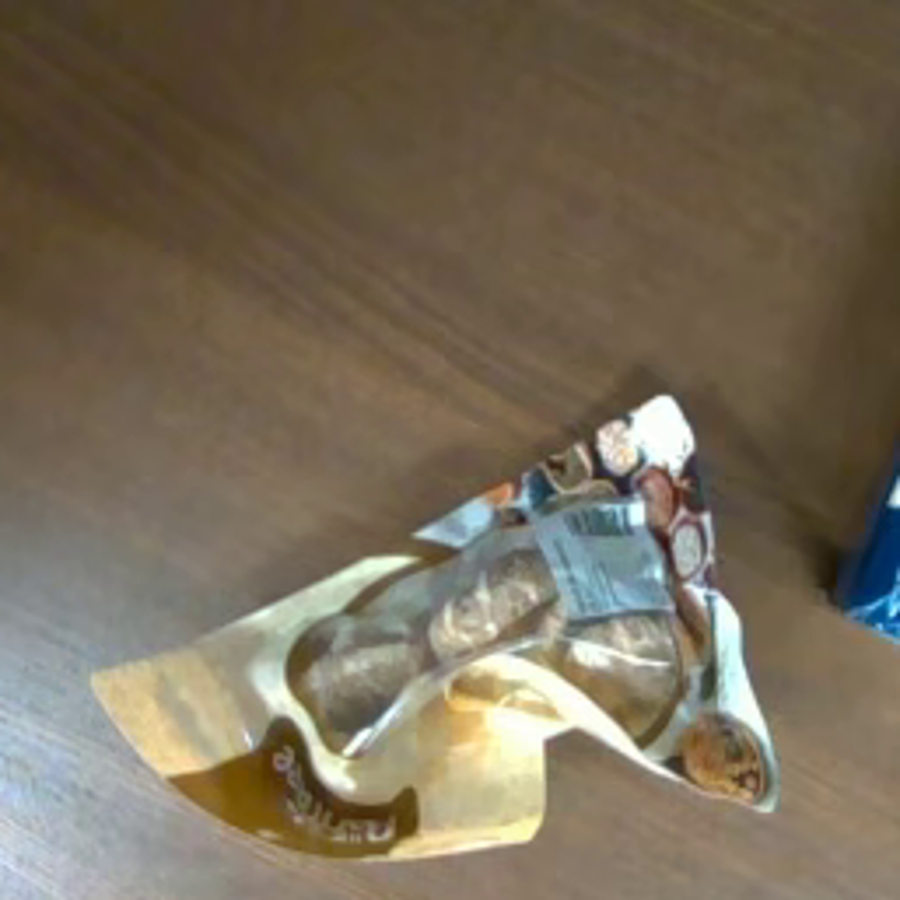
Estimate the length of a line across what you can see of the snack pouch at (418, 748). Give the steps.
True size ≈ 16.3 cm
Edges: (251, 831), (722, 599)
Size in the image = sqrt((722 - 251)^2 + (831 - 599)^2) = 525 px
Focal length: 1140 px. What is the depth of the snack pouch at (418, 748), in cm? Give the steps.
Distance = focal length * true size / size in the image = 1140 * 16.3 / 525 = 35.4 cm
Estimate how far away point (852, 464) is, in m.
0.404
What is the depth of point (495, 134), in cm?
41.6
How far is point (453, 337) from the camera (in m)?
0.412
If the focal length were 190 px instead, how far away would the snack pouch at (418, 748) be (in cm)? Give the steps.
Distance = focal length * true size / size in the image = 190 * 16.3 / 525 = 5.9 cm
